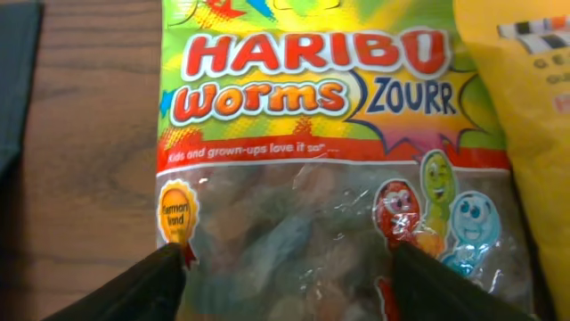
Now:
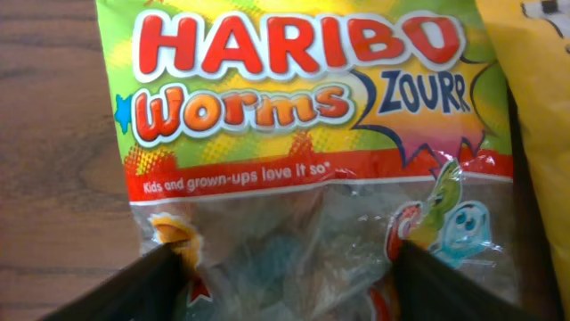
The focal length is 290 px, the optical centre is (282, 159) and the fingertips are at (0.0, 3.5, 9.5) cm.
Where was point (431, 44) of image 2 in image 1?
[419, 58]
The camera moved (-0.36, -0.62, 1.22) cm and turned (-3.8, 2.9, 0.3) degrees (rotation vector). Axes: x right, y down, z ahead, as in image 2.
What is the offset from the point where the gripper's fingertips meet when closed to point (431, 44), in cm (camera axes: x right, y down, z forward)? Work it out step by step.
In image 1: (419, 58)
Lens distortion: small
Without the rotation = (419, 58) rotated by (3.8, -2.9, -0.3) degrees = (404, 38)
Shift in x = 404 - 431 = -27 px
Pixels from centre = 404 - 282 = 122 px
Depth = (focal length · move right - pixels from centre · move ahead) / shift = (290 · (-0.36) - 122 · 1.22) / (-27) = (-104.4 - 148.84) / (-27) = -253.24 / (-27) = 9.4 cm
Right of the camera = (x - centre x) · depth / focal length = (431 - 282) · 9.4 / 290 = 4.8 cm
Down from the camera = (y - centre y) · depth / focal length = (44 - 159) · 9.4 / 290 = -3.7 cm
Offset = (right, down, depth) - fingertips = (4.8, -3.7, 9.4) - (0.0, 3.5, 9.5) = (4.8, -7.2, -0.1) cm
Is that point where the fingertips would close? no
